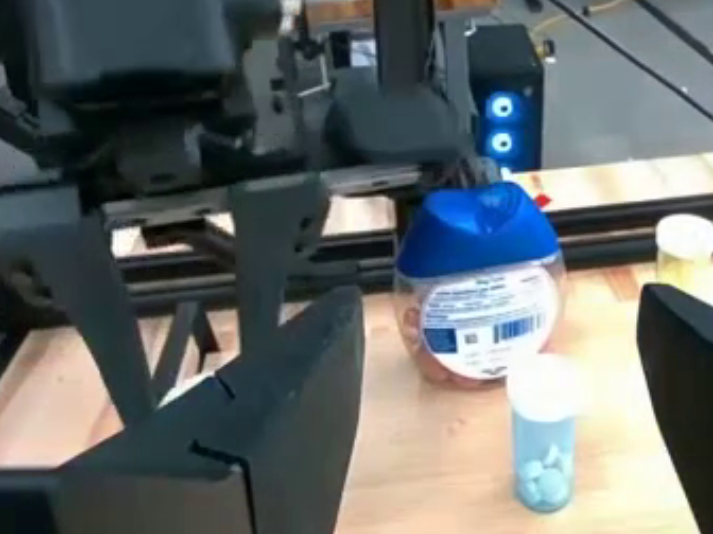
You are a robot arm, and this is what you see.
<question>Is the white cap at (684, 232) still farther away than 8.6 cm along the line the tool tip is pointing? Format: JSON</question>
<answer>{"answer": true}</answer>
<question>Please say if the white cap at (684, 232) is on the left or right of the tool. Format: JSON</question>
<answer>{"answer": "right"}</answer>
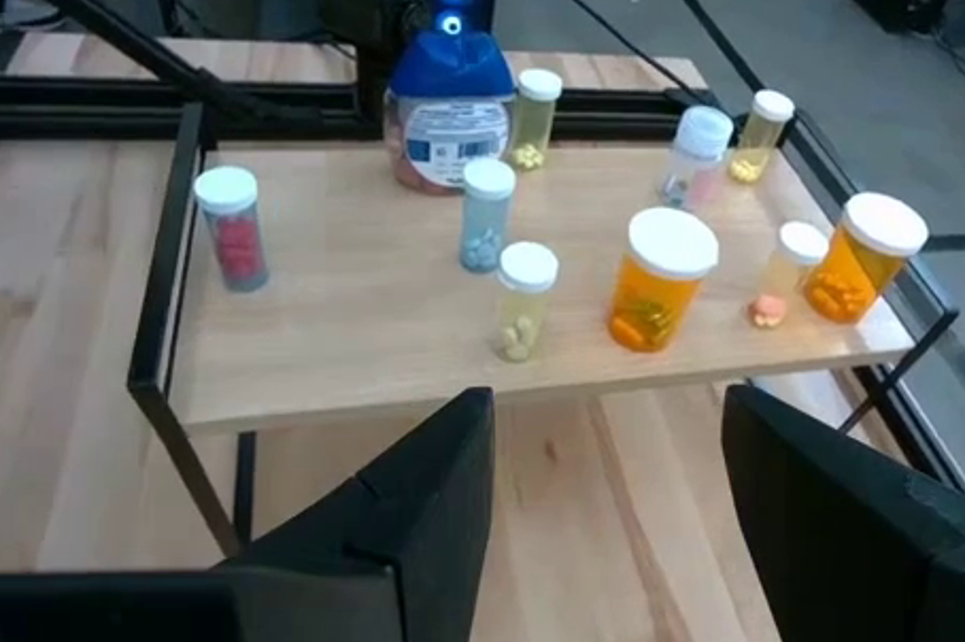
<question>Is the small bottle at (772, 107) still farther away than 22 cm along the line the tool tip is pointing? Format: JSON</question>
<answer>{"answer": true}</answer>
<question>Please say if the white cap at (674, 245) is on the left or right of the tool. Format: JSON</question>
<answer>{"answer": "right"}</answer>
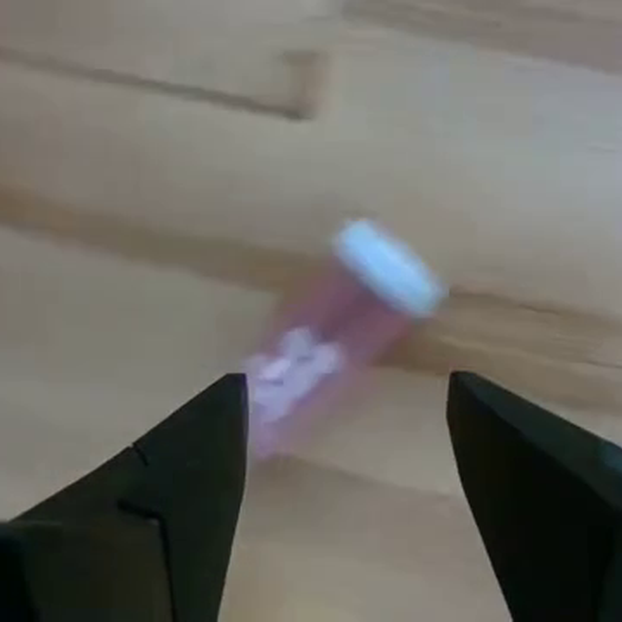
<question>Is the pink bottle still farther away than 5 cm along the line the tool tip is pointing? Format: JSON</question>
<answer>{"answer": false}</answer>
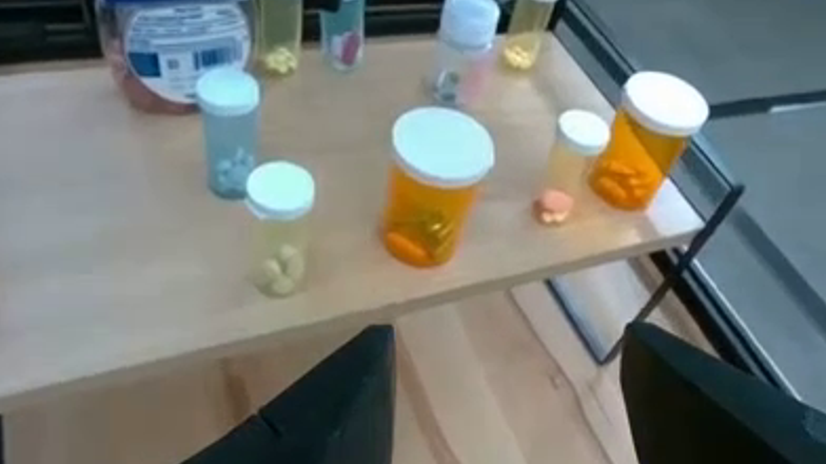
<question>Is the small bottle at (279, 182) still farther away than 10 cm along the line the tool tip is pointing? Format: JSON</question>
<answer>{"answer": true}</answer>
